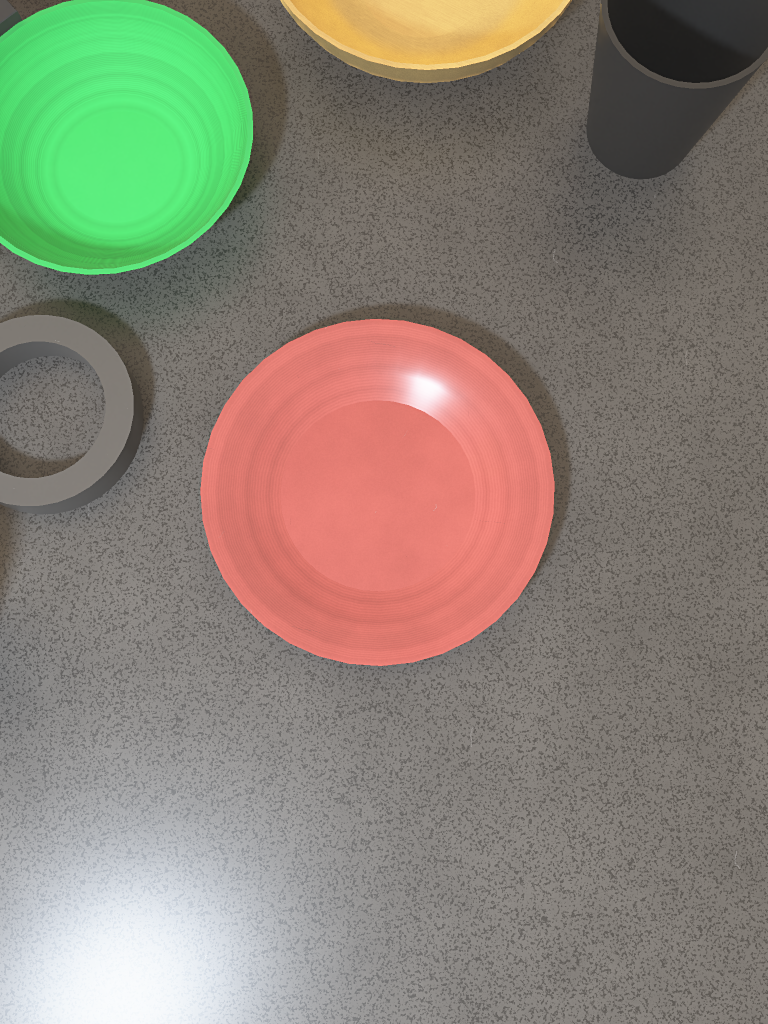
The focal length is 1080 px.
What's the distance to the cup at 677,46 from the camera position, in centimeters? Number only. 60.1
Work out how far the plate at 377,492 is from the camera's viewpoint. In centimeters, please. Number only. 59.0
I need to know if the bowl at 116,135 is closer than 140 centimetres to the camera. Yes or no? Yes
